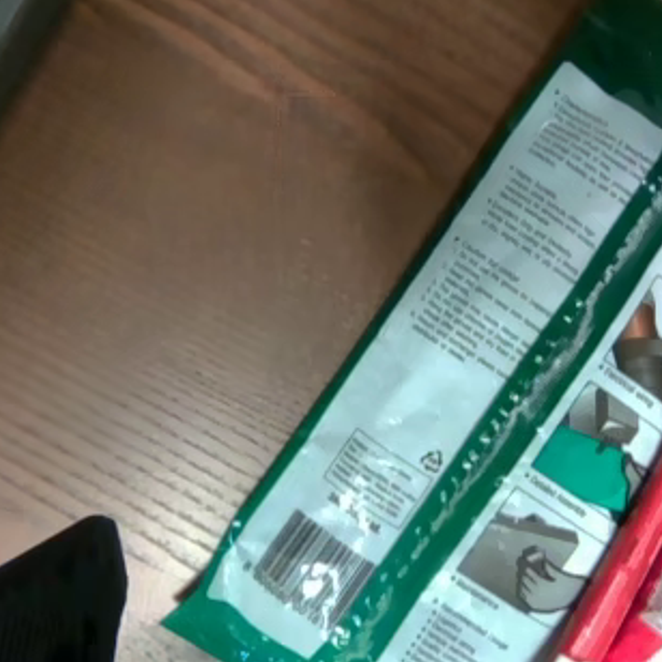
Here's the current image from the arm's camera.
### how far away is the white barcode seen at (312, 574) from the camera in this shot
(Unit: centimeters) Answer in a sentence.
It's 25.8 centimetres away.

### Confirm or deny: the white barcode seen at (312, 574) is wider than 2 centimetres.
yes

